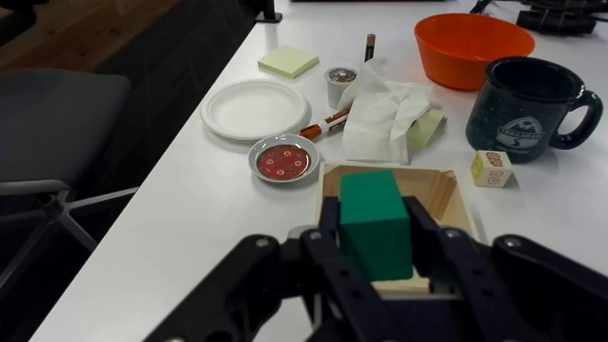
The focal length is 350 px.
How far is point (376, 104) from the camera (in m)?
0.467
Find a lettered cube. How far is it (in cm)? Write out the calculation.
Position in the image: (491, 168)
Opposite edges: (490, 187), (492, 151)
Size in the image = sqrt((492 - 490)^2 + (187 - 151)^2) = 36 px
Real size: about 4.0 cm
Depth = focal length * real size / size in the image = 350 * 4.0 / 36 = 38.9 cm
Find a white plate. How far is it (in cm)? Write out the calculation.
Position in the image: (254, 108)
Opposite edges: (202, 119), (308, 100)
Size in the image = sqrt((308 - 202)^2 + (119 - 100)^2) = 108 px
Real size: about 15.1 cm
Depth = focal length * real size / size in the image = 350 * 15.1 / 108 = 48.9 cm
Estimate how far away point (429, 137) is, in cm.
44.7
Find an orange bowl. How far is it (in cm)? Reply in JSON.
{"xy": [467, 48], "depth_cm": 60.9}
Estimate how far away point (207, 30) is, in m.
2.563
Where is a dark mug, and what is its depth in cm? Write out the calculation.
Position in the image: (515, 109)
Opposite edges: (519, 163), (554, 63)
Size in the image = sqrt((554 - 519)^2 + (163 - 63)^2) = 106 px
Real size: about 12.4 cm
Depth = focal length * real size / size in the image = 350 * 12.4 / 106 = 40.9 cm
